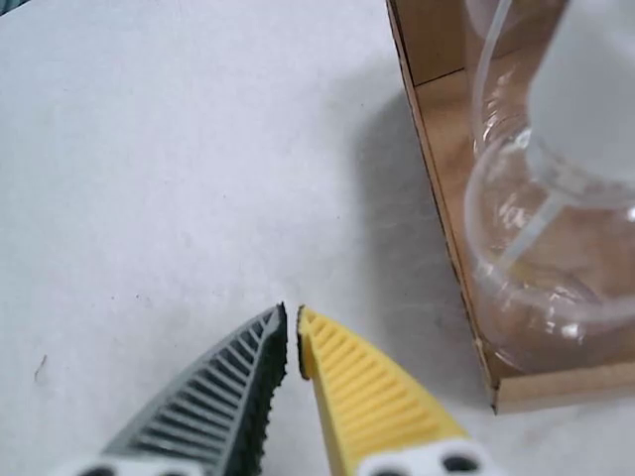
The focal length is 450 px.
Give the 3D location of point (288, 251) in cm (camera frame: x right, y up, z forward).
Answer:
(-1.4, -0.6, 20.3)

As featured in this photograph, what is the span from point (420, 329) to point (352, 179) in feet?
0.249

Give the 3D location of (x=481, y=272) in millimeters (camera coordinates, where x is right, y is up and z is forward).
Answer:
(62, -13, 171)

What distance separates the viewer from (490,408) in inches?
5.99

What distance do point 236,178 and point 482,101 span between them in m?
0.123

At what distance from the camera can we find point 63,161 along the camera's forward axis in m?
0.279

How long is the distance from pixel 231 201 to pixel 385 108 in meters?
0.089

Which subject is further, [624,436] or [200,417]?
[624,436]

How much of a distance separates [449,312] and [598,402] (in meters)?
0.054

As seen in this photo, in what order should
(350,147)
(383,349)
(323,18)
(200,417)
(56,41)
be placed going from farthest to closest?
(56,41) > (323,18) > (350,147) > (383,349) > (200,417)

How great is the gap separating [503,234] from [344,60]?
0.422 feet

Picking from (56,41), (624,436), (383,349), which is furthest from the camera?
(56,41)

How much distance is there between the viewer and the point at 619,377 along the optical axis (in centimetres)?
10.7

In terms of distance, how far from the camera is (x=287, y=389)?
0.177 meters

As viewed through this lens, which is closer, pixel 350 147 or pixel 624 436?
pixel 624 436

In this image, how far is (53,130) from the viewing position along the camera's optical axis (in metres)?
0.295

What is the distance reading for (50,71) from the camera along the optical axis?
12.83 inches

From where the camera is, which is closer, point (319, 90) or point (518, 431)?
point (518, 431)

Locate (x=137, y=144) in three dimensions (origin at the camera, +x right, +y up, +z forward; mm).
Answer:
(-107, 56, 264)

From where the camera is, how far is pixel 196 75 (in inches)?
10.74

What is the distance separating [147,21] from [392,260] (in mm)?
254

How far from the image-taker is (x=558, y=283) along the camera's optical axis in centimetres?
16.1

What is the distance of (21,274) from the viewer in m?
0.250
